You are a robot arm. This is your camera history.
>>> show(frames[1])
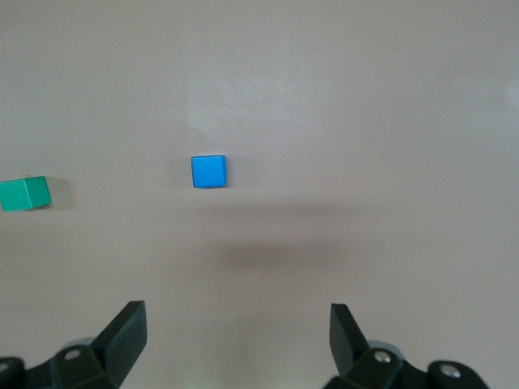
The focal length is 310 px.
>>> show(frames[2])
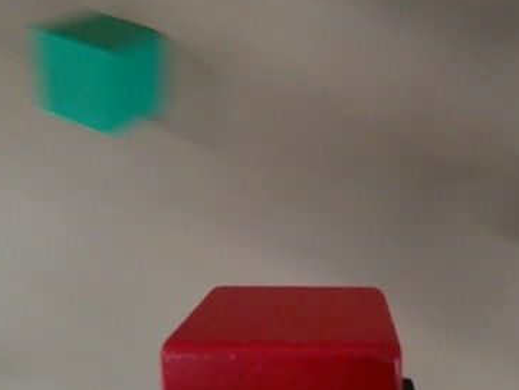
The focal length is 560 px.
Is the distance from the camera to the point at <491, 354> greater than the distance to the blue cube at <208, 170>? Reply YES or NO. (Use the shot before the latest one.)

YES

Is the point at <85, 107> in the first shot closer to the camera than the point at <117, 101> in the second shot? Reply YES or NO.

NO

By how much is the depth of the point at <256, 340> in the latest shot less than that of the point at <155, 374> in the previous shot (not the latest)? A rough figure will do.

493 mm

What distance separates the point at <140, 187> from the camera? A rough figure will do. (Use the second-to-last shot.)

around 554 mm

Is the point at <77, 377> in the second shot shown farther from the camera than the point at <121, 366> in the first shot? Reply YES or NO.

YES

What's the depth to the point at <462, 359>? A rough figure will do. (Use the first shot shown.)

around 608 mm

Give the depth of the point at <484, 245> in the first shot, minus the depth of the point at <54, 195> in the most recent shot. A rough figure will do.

135 mm

